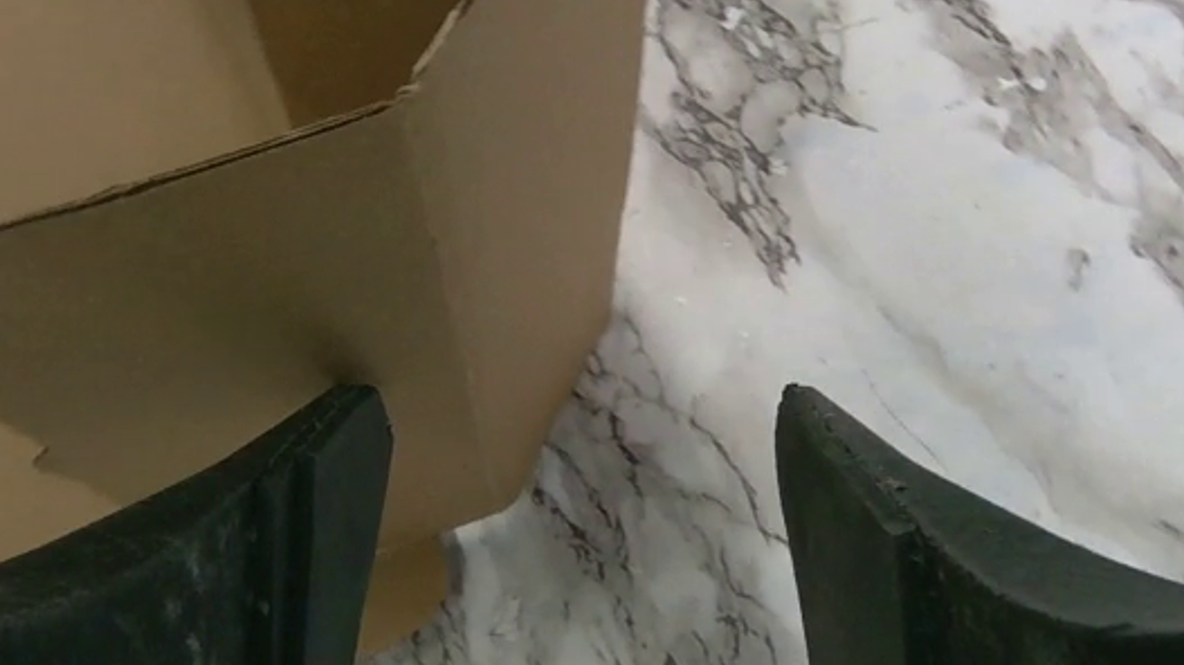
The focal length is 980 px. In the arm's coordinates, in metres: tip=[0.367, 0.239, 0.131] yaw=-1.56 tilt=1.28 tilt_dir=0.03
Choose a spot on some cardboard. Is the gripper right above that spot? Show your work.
Cardboard: pixel (147, 102)
Going straight down, the gripper lands at: (615, 528)
Error right in the image ≈ -0.152 m
Error up in the image ≈ 0.137 m
Image right, in the arm's axes = (cos(yaw), sin(yaw)) = (cos(-1.56), sin(-1.56)) = (0.011, -1.000)
Image up, in the arm's axes = (-sin(yaw), cos(yaw)) = (1.000, 0.011)
Move = error right × image right + error up × image up = -0.152 × (0.011, -1.000) + 0.137 × (1.000, 0.011) = (0.135, 0.154) m
Target = tip + move = (0.367, 0.239) + (0.135, 0.154) = (0.502, 0.393) m
Length of the move = √(0.135² + 0.154²) = 0.205 m
Lined up (within 0.02 m)? 0.205 ≥ 0.02, so no
